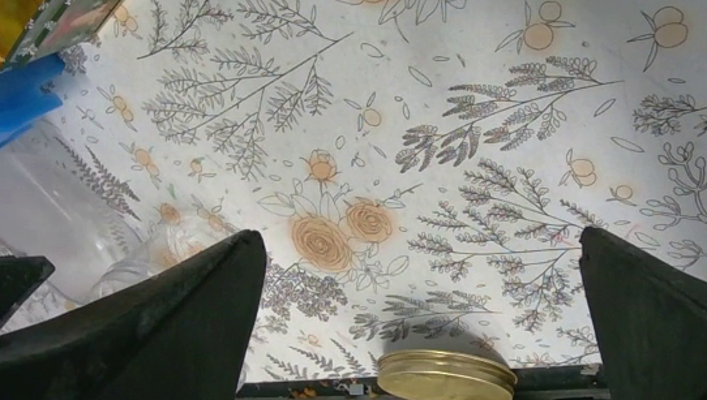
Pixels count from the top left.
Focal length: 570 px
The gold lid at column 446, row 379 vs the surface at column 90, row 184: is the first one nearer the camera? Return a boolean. true
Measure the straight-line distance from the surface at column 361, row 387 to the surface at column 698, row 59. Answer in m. roughly 0.311 m
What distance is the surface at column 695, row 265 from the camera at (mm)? roughly 231 mm
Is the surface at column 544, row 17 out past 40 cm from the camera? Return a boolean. false
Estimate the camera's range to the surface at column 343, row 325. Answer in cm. roughly 37.2 cm
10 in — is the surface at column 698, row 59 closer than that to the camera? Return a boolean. true
